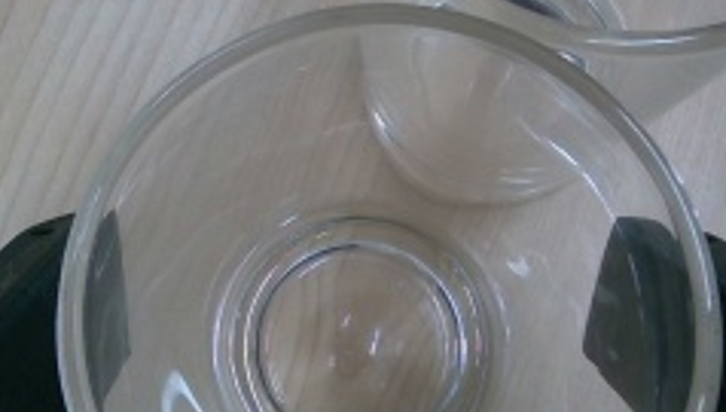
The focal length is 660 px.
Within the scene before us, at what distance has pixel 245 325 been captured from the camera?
0.148 metres

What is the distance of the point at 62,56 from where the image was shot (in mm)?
173

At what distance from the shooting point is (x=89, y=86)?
171mm

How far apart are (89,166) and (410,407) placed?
3.91 inches

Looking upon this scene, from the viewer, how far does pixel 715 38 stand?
8.6cm

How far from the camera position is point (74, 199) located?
0.532 feet

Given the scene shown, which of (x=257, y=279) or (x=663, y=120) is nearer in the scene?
(x=257, y=279)

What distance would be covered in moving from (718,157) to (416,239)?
0.259ft

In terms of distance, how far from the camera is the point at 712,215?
0.167m

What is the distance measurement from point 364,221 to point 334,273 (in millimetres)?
14

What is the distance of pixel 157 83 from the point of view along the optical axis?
0.564 feet

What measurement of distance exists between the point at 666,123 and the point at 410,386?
93 mm

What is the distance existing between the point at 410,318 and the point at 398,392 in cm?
1.7

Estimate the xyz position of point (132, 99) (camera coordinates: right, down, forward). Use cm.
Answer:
(-6.1, -2.8, 17.1)

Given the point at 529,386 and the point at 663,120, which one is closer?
the point at 529,386

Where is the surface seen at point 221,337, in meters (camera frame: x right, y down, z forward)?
(-0.031, 0.029, 0.143)

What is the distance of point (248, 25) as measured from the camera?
17.8cm

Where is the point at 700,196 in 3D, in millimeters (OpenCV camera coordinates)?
(81, -2, 169)

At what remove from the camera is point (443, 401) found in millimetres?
145
